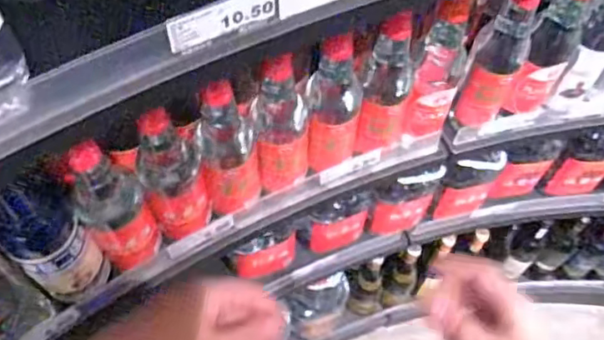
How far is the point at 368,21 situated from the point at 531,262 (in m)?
0.91

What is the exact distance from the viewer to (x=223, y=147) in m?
0.65

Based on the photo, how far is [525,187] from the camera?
3.555 ft

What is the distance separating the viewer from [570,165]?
3.447 ft

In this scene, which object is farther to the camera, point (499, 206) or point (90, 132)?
point (499, 206)

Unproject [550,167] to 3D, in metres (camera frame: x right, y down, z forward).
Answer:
(0.457, -0.004, 1.053)

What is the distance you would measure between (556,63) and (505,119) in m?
0.10

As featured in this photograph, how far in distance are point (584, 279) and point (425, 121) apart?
2.661 ft

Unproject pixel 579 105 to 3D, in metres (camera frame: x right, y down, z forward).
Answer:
(0.394, -0.092, 0.813)

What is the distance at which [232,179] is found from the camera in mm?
687

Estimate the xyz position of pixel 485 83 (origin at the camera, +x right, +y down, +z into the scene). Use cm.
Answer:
(23.9, -11.2, 74.4)

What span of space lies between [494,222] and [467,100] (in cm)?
44.4

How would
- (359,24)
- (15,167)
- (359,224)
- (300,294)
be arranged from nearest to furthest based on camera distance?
(15,167) < (359,24) < (359,224) < (300,294)

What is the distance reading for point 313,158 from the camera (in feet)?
2.41

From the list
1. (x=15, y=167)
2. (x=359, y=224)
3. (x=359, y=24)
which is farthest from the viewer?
(x=359, y=224)

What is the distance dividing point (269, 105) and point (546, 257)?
916 millimetres

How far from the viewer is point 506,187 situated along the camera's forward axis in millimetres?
1069

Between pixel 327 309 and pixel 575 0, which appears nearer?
pixel 575 0

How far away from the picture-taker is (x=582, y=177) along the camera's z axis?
1.07 m

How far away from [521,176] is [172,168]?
69.0 cm

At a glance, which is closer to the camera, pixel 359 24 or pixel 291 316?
pixel 359 24

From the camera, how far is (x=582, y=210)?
44.97 inches

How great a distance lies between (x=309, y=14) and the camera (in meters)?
0.49
